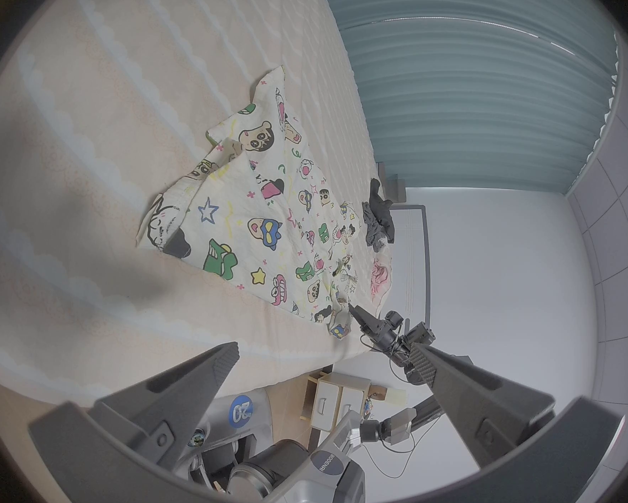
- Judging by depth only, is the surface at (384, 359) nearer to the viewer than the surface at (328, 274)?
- No
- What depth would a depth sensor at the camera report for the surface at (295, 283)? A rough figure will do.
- 12 inches
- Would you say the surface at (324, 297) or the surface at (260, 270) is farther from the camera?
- The surface at (324, 297)
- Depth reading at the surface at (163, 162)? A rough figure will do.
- 5 inches
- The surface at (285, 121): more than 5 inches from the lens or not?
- Yes
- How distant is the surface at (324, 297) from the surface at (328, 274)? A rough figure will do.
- 2 inches
